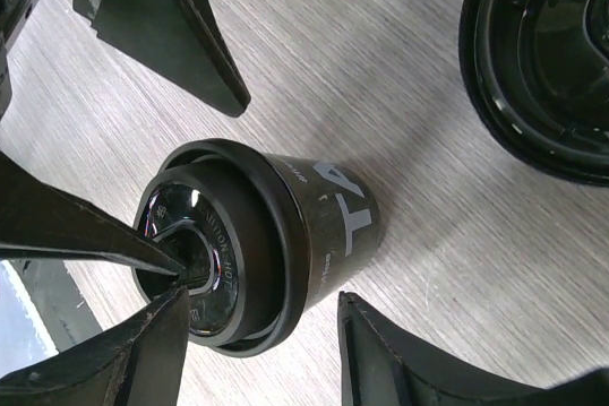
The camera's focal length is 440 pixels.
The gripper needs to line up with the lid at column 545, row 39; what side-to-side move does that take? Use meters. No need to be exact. right 0.08 m
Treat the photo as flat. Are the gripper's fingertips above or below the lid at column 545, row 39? below
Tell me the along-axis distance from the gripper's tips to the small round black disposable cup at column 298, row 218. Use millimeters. roughly 26 mm
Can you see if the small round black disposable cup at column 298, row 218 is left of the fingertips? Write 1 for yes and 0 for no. 0
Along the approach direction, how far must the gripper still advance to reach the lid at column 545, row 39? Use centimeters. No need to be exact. roughly 5 cm
